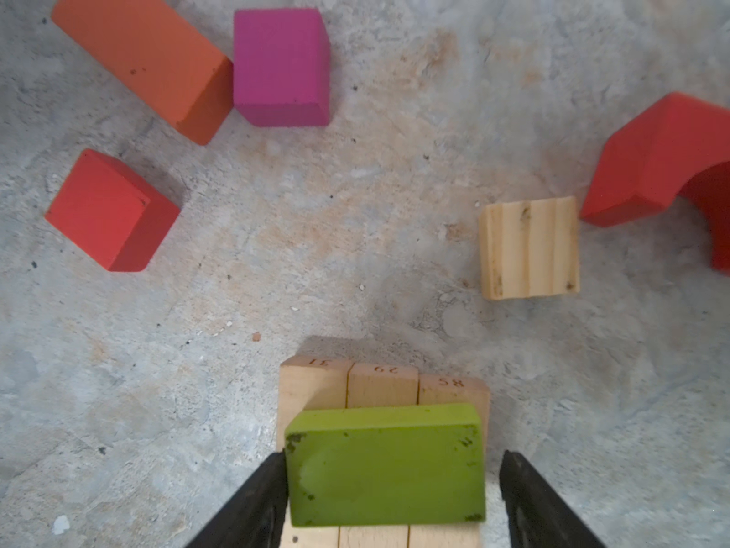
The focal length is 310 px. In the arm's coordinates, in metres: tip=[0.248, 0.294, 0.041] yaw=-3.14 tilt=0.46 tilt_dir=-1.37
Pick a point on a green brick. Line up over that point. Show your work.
Green brick: pixel (380, 465)
Going straight down, the gripper lands at: (390, 471)
Error right in the picture ~ -0.003 m
Error up in the picture ~ 0.002 m
Picture right, in the arm's axes = (cos(yaw), sin(yaw)) = (cos(-3.14), sin(-3.14)) = (-1.000, -0.002)
Picture up, in the arm's axes = (-sin(yaw), cos(yaw)) = (0.002, -1.000)
Move = error right * picture right + error up * picture up = -0.003 * (-1.000, -0.002) + 0.002 * (0.002, -1.000) = (0.003, -0.002) m
Target = tip + move = (0.248, 0.294) + (0.003, -0.002) = (0.251, 0.292) m
Distance to move = sqrt(0.003**2 + (-0.002)**2) = 0.004 m
Lined up to begin with (within 0.02 m)? 0.004 < 0.02, so yes
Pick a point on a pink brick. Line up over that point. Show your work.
Pink brick: pixel (279, 39)
Going straight down, the gripper lands at: (390, 471)
Error right in the picture ~ -0.038 m
Error up in the picture ~ 0.130 m
Picture right, in the arm's axes = (cos(yaw), sin(yaw)) = (cos(-3.14), sin(-3.14)) = (-1.000, -0.002)
Picture up, in the arm's axes = (-sin(yaw), cos(yaw)) = (0.002, -1.000)
Move = error right * picture right + error up * picture up = -0.038 * (-1.000, -0.002) + 0.130 * (0.002, -1.000) = (0.038, -0.130) m
Target = tip + move = (0.248, 0.294) + (0.038, -0.130) = (0.286, 0.164) m
Distance to move = sqrt(0.038**2 + (-0.130)**2) = 0.135 m
Lined up to begin with (within 0.02 m)? 0.135 >= 0.02, so no
